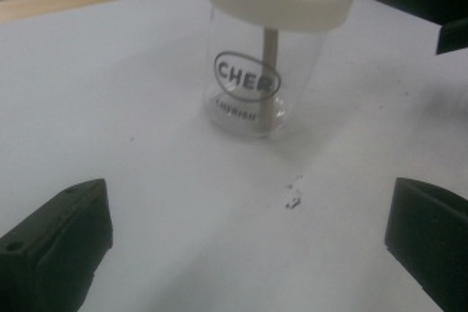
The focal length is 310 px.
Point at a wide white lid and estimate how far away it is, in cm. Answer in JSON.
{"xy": [275, 17], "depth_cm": 15.2}
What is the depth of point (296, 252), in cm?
17.1
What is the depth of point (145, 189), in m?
0.18
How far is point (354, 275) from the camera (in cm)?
16.6
